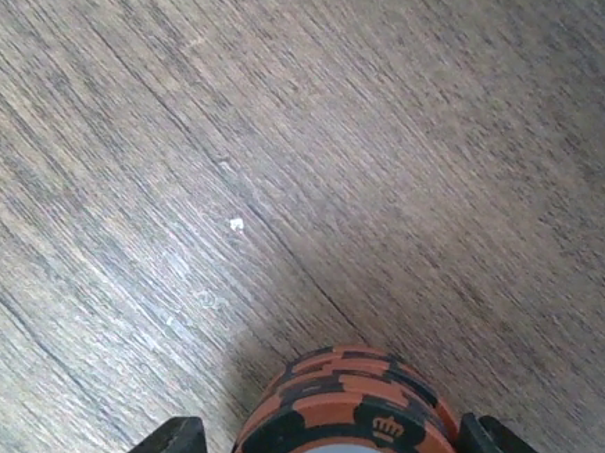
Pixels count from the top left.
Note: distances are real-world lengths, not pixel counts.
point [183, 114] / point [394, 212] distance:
4 cm
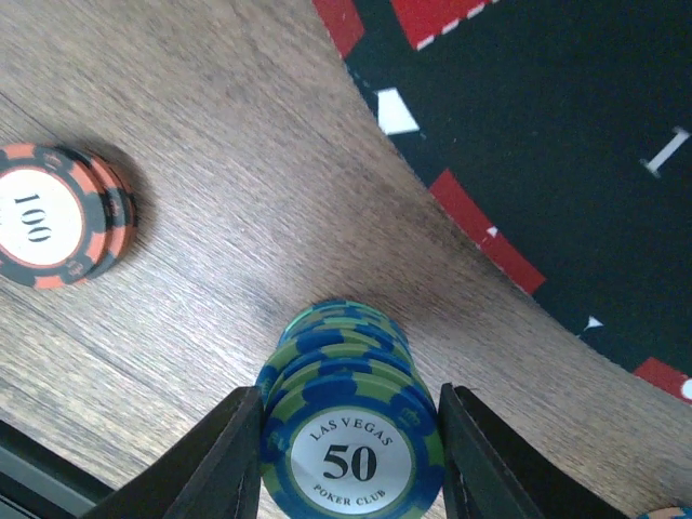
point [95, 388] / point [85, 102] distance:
9 cm
